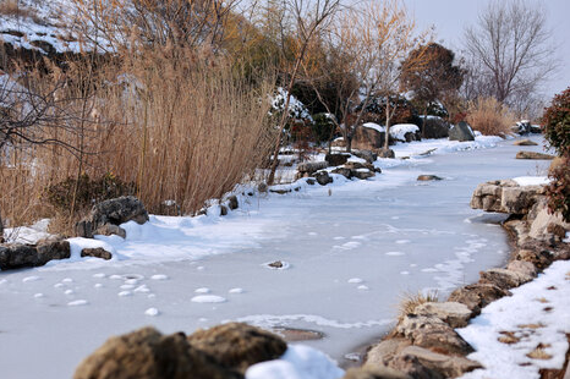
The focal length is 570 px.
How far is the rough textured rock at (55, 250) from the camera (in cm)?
418.8
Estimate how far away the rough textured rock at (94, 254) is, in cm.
430.5
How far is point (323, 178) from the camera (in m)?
9.242
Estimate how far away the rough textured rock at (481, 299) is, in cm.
322.7
